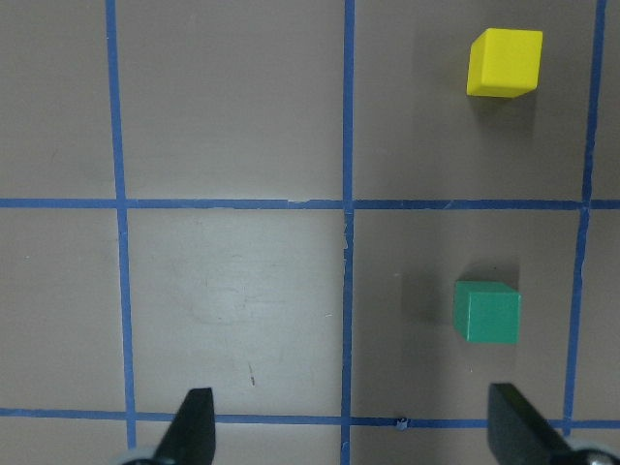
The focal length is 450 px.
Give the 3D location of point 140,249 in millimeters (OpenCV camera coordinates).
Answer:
(-182, 16, 476)

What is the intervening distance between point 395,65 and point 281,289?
0.255 meters

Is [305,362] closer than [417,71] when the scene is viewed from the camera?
No

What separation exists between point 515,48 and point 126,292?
448 millimetres

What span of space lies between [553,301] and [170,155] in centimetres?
42.7

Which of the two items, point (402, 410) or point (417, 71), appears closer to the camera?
point (417, 71)

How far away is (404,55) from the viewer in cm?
44.3

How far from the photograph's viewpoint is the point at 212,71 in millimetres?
450

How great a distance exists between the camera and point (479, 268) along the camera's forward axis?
1.533ft

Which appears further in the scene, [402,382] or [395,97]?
[402,382]

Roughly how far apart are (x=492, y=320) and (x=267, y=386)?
244mm

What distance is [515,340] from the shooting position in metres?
0.422

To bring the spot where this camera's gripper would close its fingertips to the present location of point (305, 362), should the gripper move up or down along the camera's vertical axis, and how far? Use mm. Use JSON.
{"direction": "down", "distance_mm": 81}

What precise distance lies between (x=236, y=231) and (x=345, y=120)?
15.9cm

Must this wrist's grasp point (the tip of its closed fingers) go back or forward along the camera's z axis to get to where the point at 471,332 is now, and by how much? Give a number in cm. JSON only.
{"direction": "forward", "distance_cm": 26.3}

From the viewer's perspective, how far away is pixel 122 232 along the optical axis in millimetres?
474

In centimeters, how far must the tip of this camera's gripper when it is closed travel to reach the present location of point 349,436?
37.4

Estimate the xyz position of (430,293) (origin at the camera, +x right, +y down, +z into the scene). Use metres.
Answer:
(0.124, 0.062, 0.472)

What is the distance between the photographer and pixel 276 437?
498 millimetres

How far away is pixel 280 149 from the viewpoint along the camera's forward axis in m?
0.458

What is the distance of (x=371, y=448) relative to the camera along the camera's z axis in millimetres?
495

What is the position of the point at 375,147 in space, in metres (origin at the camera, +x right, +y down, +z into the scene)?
(0.064, -0.088, 0.455)

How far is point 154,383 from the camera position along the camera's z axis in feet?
1.621

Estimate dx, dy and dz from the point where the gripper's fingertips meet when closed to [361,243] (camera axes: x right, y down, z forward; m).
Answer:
(0.039, -0.048, 0.307)

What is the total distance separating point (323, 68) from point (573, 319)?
367mm
